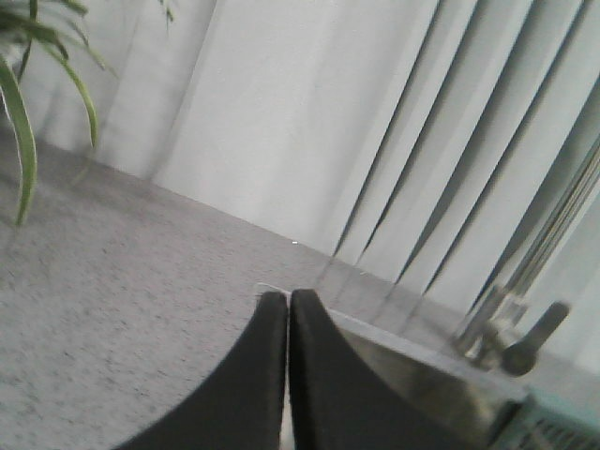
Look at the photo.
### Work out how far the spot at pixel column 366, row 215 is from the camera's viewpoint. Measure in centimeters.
67.5

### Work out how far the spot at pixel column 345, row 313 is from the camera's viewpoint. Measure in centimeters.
53.3

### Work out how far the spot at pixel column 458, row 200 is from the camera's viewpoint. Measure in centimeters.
67.0

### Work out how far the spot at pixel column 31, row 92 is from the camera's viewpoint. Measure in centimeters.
61.1

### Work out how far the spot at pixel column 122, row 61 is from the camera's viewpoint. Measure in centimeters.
59.2

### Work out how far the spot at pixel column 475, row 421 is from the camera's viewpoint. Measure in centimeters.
55.7

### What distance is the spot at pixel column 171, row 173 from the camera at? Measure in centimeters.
64.0

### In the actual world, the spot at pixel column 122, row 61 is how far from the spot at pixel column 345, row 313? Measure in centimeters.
41.7

